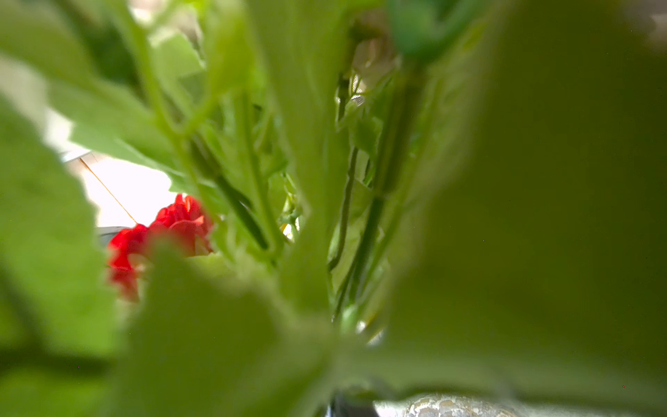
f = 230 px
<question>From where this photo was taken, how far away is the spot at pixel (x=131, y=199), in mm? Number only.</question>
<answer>600</answer>
